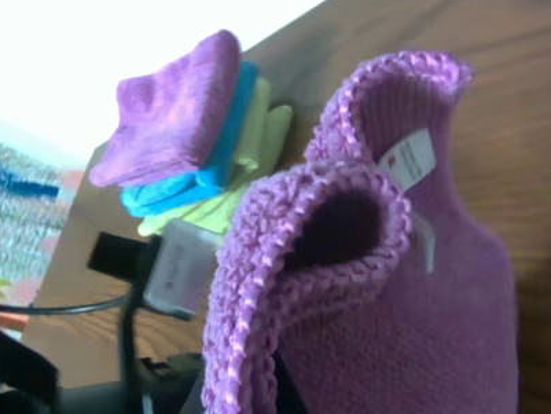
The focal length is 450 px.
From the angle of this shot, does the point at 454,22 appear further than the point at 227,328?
Yes

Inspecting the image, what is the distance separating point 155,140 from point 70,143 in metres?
0.798

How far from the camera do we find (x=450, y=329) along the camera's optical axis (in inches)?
5.34

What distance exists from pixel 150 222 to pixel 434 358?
32.6 centimetres

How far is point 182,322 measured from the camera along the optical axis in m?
0.384

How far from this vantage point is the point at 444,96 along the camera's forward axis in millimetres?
112

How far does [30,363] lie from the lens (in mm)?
156

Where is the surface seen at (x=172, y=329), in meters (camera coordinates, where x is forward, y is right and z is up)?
(0.392, -0.093, -0.110)

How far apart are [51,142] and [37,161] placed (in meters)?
0.056

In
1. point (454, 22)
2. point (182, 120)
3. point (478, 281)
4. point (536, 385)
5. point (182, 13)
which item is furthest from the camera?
point (182, 13)

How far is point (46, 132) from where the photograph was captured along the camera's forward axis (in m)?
0.996

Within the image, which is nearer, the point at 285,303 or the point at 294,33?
the point at 285,303

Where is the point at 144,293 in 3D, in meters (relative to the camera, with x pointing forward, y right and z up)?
(0.185, -0.056, -0.037)

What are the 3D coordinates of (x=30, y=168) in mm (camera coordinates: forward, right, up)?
(979, -563, 89)

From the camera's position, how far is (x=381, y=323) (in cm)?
11.8

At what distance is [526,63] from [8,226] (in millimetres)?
1009

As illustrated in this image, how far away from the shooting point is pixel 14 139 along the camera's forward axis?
0.960 metres

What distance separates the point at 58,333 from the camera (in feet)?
2.021

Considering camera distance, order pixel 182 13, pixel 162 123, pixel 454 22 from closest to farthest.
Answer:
1. pixel 454 22
2. pixel 162 123
3. pixel 182 13

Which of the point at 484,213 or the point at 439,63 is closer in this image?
the point at 439,63

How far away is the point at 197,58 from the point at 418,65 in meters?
0.270

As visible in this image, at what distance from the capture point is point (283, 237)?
74mm

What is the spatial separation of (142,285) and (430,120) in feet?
0.428
